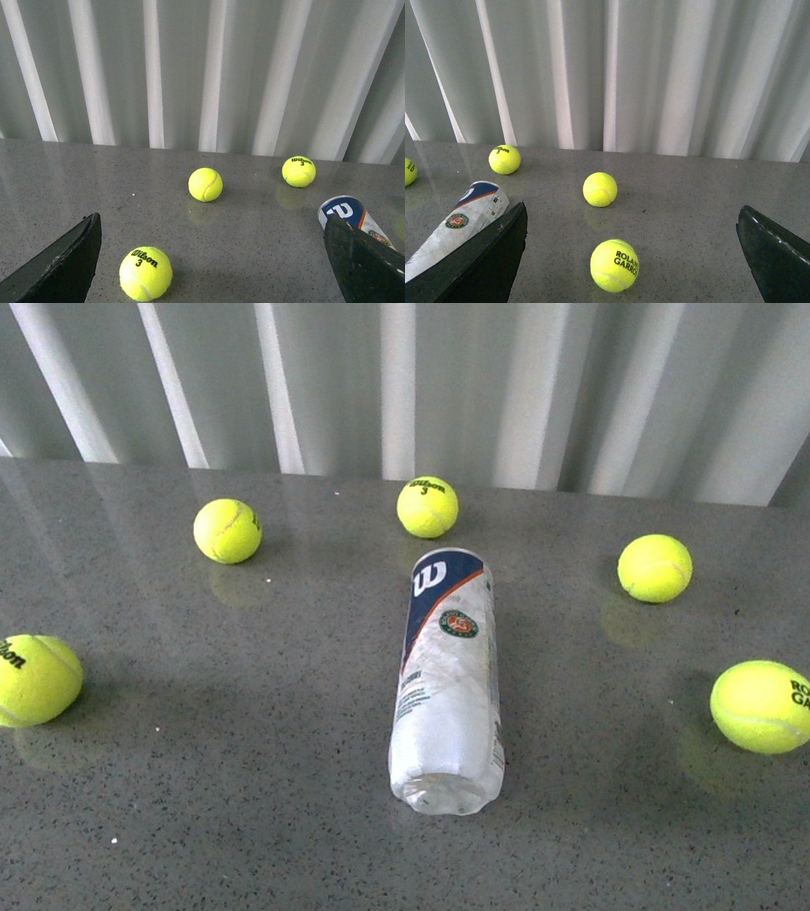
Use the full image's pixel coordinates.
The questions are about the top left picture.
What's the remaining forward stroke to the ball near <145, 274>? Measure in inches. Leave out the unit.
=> 6
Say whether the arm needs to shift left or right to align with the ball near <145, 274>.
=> left
